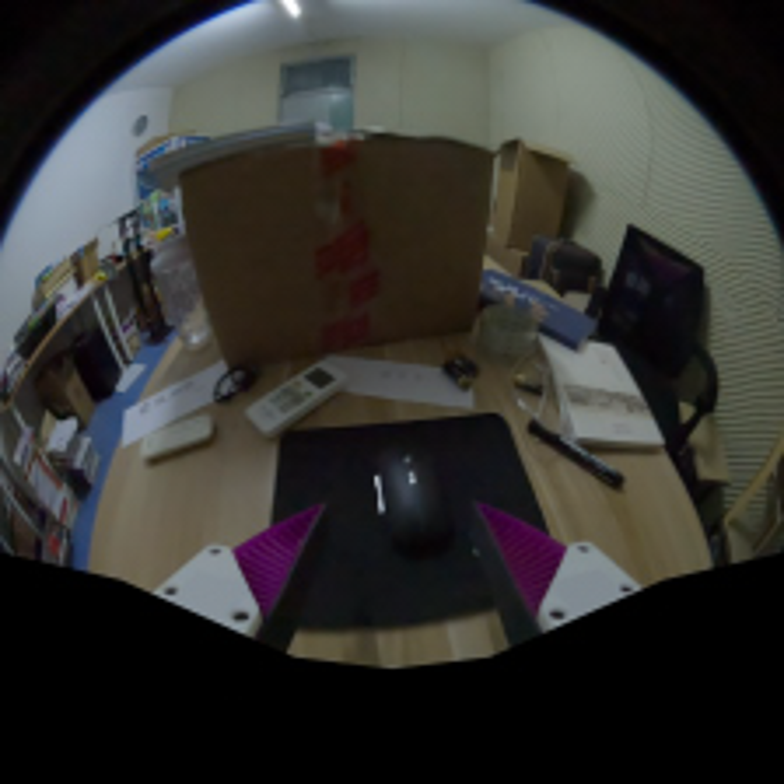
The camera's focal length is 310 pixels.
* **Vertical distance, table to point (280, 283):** 12.7 cm.
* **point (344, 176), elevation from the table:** 25.7 cm.
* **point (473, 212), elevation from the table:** 20.6 cm.
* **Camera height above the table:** 26.5 cm.
